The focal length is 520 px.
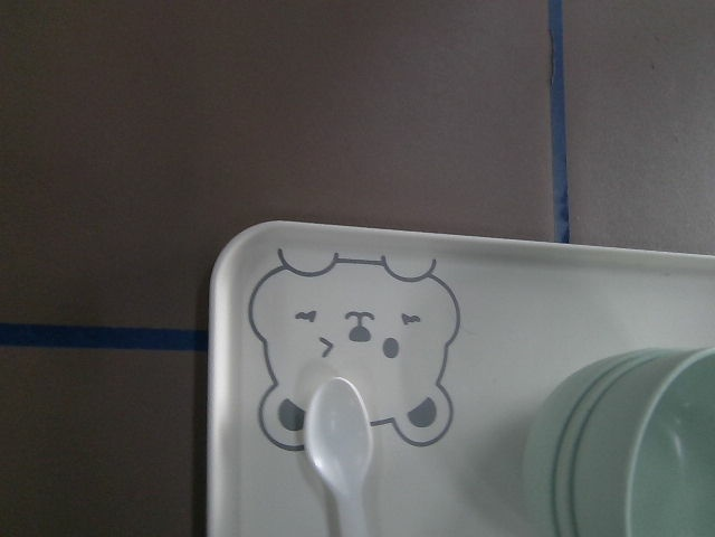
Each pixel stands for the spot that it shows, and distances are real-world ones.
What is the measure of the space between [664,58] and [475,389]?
0.840ft

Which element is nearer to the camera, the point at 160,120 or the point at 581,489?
the point at 581,489

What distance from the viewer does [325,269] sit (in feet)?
0.881

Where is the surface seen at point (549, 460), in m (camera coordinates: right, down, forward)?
(0.085, 0.084, 0.232)

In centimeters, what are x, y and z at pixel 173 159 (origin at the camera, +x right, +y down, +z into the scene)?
(-9.1, -5.5, 25.7)

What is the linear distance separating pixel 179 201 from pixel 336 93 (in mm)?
102

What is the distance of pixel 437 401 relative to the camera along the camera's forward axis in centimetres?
27.6

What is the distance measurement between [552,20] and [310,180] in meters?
0.189

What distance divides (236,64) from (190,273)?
0.366 ft

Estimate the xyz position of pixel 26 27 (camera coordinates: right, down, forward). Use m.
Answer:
(-0.158, -0.116, 0.246)

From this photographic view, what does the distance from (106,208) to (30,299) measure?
0.053 metres

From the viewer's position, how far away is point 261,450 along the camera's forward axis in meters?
0.251

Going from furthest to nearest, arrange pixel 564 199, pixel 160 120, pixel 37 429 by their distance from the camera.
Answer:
1. pixel 564 199
2. pixel 160 120
3. pixel 37 429

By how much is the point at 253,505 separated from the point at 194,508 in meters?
0.026

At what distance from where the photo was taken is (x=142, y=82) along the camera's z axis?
0.257 metres

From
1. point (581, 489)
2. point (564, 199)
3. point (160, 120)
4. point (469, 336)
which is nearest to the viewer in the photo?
point (581, 489)

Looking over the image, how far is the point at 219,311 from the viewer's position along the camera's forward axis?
9.74 inches

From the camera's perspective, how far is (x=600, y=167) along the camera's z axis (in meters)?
0.321

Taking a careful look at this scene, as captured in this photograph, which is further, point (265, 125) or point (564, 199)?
point (564, 199)

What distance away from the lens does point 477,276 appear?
0.951ft

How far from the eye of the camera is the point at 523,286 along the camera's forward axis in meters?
0.296

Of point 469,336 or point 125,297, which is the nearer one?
point 125,297

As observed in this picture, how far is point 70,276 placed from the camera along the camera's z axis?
0.240 meters
